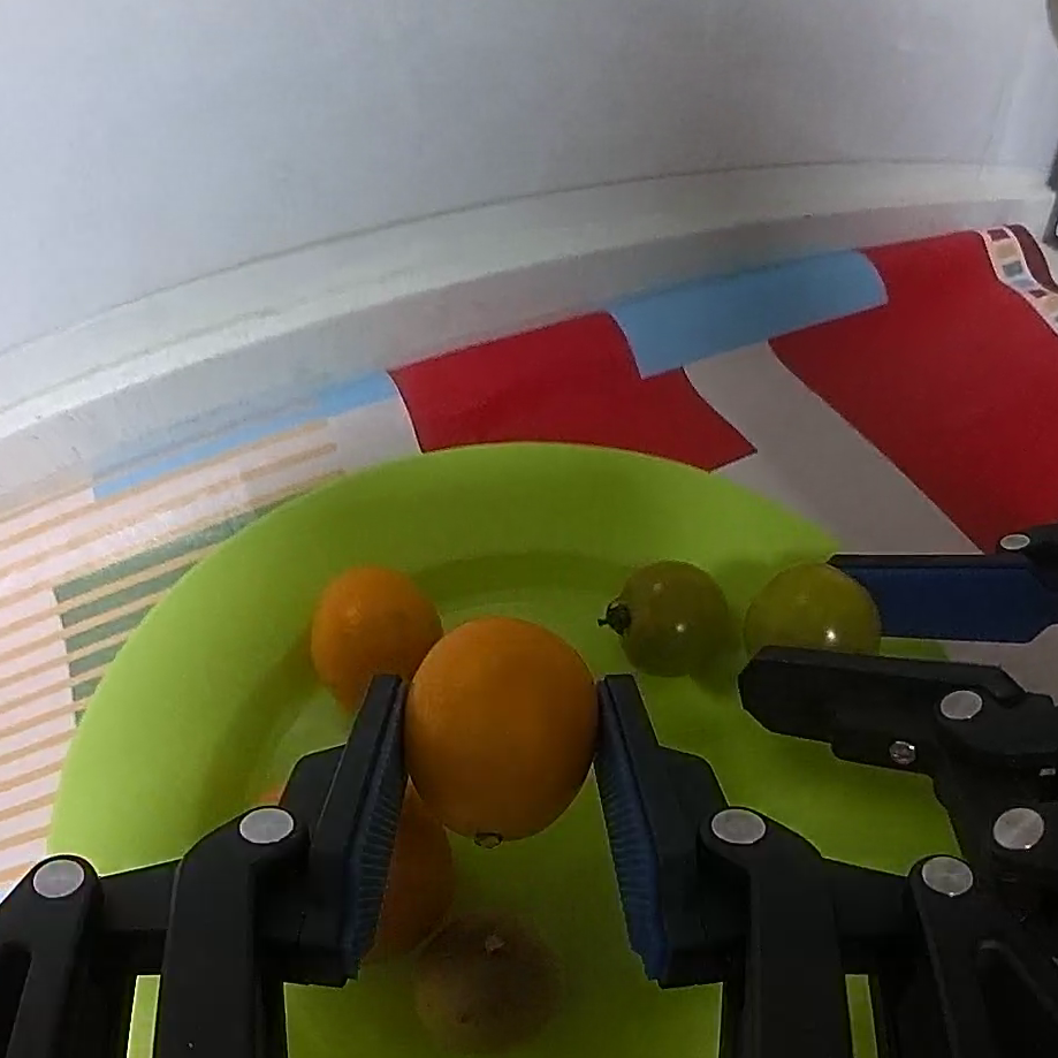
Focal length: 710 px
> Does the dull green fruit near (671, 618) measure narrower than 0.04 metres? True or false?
true
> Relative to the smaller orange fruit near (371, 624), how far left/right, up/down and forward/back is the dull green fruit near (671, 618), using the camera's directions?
right 0.067 metres, up 0.000 metres and forward 0.006 metres
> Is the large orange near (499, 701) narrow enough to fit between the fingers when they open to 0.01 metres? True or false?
false
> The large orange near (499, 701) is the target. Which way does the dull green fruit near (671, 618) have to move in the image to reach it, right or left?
left
